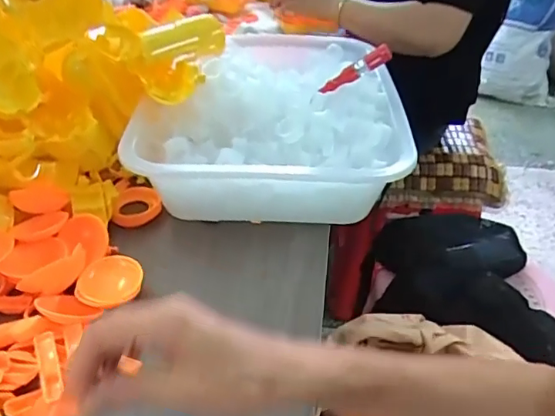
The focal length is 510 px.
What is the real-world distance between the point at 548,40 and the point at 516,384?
209.0 cm

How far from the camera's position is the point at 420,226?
38.24 inches

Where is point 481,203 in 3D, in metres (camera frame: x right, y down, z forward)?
(0.425, -0.009, 1.064)

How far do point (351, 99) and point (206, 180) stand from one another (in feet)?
0.663

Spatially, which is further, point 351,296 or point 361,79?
point 351,296

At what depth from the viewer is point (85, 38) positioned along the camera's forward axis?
555mm

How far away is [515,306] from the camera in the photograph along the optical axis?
75.5 centimetres

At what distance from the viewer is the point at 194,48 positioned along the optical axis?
0.612 meters

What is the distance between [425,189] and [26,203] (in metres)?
0.792

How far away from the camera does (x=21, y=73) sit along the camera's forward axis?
52.4cm

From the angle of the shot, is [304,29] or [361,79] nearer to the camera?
[361,79]

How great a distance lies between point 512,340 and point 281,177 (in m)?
0.457

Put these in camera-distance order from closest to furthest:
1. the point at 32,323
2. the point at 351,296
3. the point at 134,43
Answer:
1. the point at 32,323
2. the point at 134,43
3. the point at 351,296

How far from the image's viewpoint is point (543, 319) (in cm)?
76.1

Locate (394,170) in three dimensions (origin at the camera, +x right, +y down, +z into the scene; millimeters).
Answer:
(110, -35, 480)

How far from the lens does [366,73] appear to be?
593 millimetres

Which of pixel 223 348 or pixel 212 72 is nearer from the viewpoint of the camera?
pixel 223 348

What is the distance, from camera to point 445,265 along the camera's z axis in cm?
85.0

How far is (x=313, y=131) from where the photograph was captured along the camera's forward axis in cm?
55.7

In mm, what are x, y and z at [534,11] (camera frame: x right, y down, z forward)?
(969, -739, 1926)

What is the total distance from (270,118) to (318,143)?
0.205ft

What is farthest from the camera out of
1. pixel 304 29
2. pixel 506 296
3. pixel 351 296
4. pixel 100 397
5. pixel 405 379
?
pixel 351 296

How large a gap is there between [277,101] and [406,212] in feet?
1.967
